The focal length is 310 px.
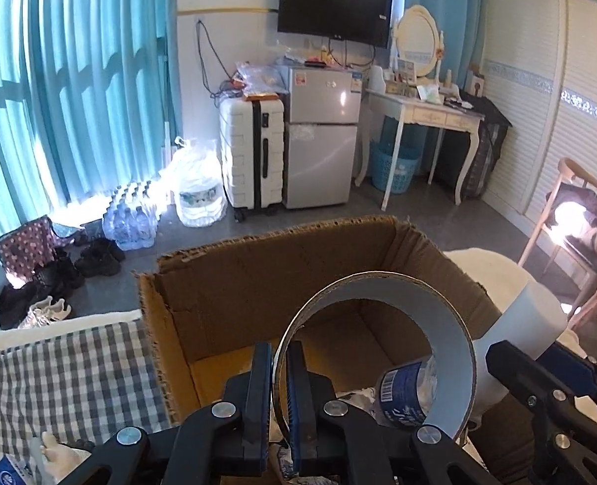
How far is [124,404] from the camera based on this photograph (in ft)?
0.79

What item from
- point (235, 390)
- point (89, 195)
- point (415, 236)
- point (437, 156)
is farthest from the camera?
point (437, 156)

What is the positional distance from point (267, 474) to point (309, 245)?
0.20m

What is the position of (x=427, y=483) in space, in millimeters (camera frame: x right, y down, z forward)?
(29, 50, 46)

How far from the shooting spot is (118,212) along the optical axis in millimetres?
1293

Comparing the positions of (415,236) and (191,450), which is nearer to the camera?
(191,450)

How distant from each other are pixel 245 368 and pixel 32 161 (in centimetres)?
188.1

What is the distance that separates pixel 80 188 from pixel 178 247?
0.93 m

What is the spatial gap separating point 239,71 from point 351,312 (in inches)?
56.33

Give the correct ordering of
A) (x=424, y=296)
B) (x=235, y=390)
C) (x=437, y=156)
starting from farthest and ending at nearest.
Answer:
(x=437, y=156), (x=424, y=296), (x=235, y=390)

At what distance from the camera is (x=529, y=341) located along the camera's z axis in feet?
0.34

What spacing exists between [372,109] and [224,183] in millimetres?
1031

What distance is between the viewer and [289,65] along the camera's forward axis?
1.39 meters

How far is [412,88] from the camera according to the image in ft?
5.39

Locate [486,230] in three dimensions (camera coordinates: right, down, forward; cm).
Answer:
(129.8, -11.4, 181.8)

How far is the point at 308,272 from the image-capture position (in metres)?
0.26

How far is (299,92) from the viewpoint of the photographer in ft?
4.48

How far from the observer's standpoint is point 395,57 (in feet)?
5.37

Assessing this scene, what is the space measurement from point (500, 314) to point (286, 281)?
0.588 feet

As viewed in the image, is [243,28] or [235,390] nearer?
[235,390]

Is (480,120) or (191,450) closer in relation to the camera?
(191,450)

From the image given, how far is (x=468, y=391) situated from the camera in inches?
3.94

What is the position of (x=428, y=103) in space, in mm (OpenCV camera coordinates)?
(787, -843, 1581)
